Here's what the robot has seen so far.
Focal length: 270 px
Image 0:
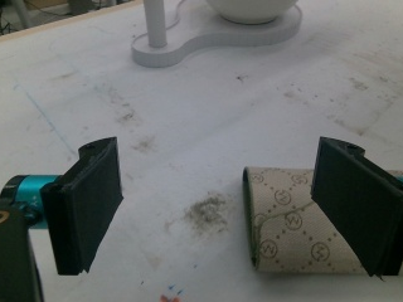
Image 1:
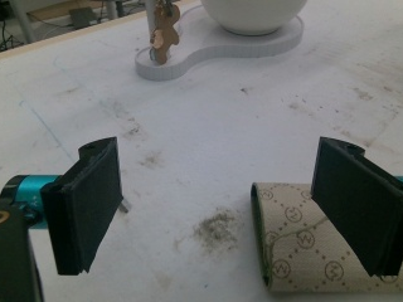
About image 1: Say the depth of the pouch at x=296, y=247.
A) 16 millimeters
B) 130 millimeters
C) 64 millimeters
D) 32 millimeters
B
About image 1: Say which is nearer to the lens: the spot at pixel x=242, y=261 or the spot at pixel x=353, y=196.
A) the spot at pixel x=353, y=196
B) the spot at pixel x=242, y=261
A
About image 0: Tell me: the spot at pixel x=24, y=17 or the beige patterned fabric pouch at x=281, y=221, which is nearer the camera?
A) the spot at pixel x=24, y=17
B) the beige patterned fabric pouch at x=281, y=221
B
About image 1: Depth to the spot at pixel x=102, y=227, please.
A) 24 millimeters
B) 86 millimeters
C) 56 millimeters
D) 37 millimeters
B
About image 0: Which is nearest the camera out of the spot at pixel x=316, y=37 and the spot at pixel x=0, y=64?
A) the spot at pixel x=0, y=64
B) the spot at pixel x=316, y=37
A
